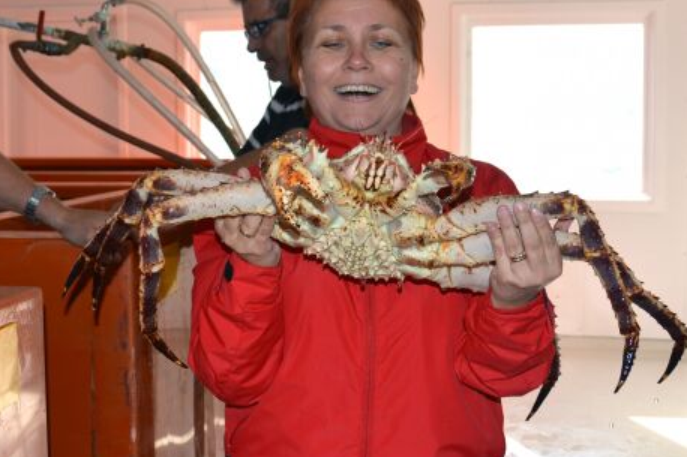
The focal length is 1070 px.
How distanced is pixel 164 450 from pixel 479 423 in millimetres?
1146

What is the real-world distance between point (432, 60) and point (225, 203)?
22.7 ft

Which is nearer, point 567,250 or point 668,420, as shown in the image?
point 567,250

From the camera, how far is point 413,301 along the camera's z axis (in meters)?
1.93

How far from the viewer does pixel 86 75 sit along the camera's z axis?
29.1ft

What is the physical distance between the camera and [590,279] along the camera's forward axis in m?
8.58

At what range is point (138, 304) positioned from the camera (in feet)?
7.91

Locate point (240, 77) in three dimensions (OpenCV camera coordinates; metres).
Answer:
(-0.92, -1.35, 9.52)

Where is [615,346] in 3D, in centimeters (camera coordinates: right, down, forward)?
(213, 93, 857)

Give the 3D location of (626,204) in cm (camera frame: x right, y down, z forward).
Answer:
(219, -18, 854)

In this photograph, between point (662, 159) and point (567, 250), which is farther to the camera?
point (662, 159)

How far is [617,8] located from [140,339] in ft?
21.9

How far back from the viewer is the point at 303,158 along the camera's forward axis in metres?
1.81

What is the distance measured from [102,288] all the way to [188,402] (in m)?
0.79

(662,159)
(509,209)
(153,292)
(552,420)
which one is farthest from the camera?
(662,159)

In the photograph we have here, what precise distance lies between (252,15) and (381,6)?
131 centimetres

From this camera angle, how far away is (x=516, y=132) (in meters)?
9.86

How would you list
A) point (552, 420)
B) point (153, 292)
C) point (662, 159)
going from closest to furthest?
point (153, 292), point (552, 420), point (662, 159)

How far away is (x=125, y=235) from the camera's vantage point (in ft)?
6.94

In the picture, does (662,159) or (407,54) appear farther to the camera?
(662,159)

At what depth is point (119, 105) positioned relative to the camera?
885cm

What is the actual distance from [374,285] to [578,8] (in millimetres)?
6985

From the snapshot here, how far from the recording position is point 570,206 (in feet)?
6.13
